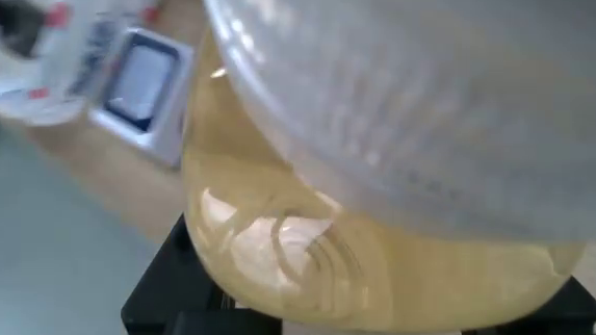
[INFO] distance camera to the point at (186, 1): 17.4 in
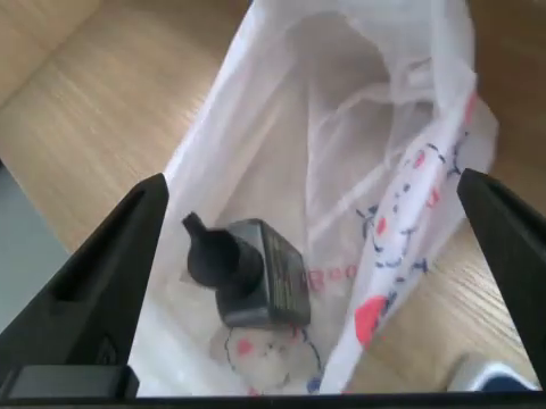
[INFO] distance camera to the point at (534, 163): 11.3 in
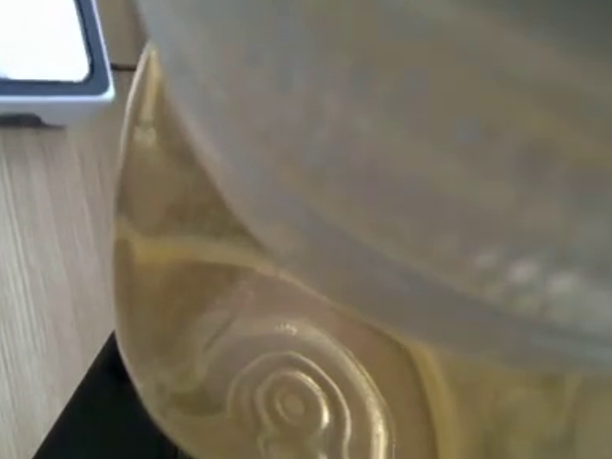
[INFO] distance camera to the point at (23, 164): 14.6 in
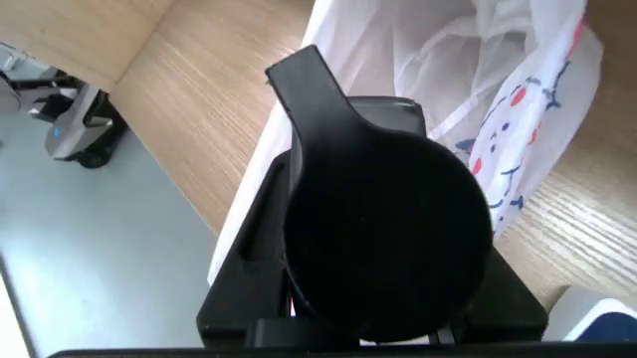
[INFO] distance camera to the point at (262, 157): 8.5 in
